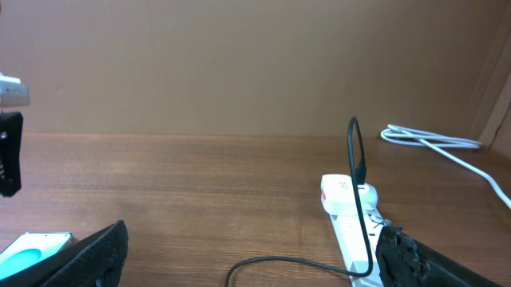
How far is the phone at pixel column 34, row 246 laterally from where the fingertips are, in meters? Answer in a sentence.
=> To line the gripper up with the phone at pixel column 34, row 246, it needs to move 0.269m to the left.
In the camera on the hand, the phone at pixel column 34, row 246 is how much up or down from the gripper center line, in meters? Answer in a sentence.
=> Aligning the fingers with the phone at pixel column 34, row 246, as seen in the wrist camera, takes a vertical move of 0.176m down.
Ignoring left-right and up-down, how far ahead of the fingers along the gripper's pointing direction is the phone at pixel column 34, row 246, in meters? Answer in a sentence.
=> The forward offset of the phone at pixel column 34, row 246 from the gripper's fingertips along the gripper's axis is 0.159m.
